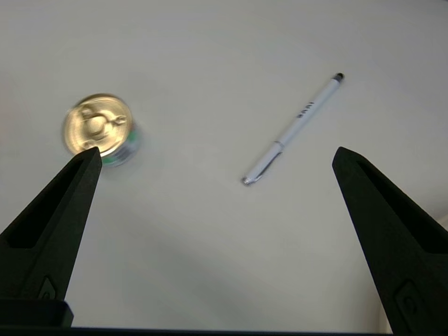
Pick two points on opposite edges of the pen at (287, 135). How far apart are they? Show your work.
Physical size ~ 16.1 cm
Edges: (245, 185), (342, 73)
Size in pixels = sqrt((342 - 245)**2 + (185 - 73)**2) = 148 px
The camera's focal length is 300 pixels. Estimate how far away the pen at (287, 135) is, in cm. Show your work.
Depth = focal length * physical size / size in pixels = 300 * 16.1 / 148 = 32.6 cm
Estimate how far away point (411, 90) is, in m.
0.31
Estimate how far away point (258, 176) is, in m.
0.30
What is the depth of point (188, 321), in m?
0.27
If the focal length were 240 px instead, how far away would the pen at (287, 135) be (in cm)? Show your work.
Depth = focal length * physical size / size in pixels = 240 * 16.1 / 148 = 26.1 cm
